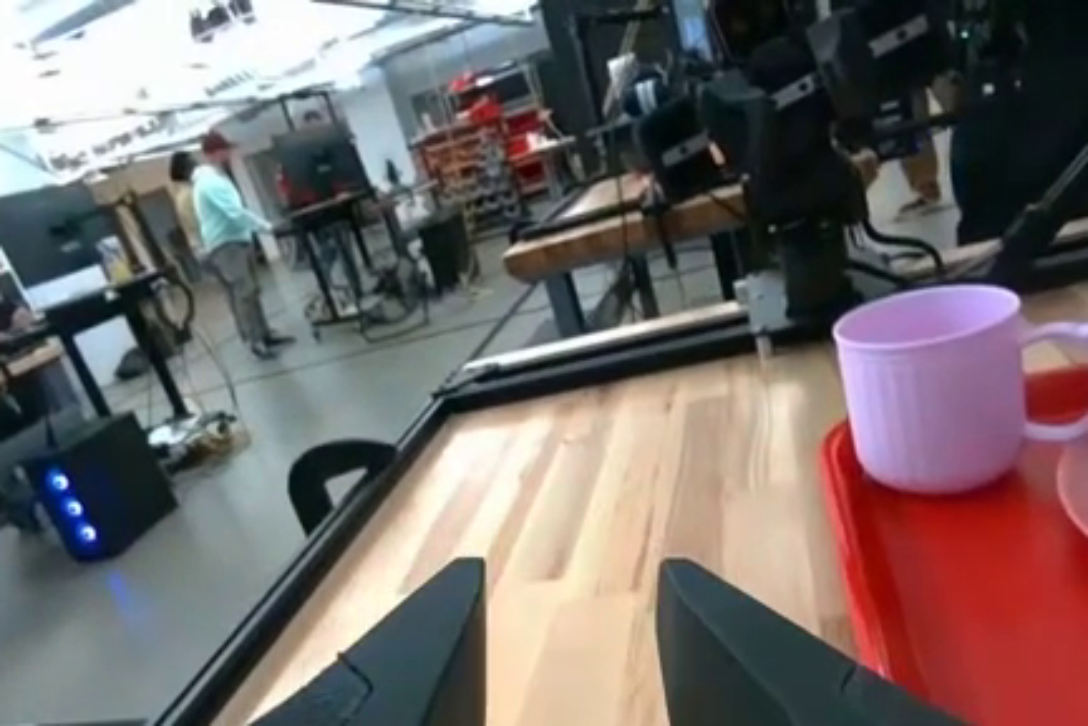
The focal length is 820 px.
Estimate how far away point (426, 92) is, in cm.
564.7
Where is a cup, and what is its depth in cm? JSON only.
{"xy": [933, 344], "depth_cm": 42.6}
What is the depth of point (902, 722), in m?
0.064
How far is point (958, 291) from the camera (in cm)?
47.3
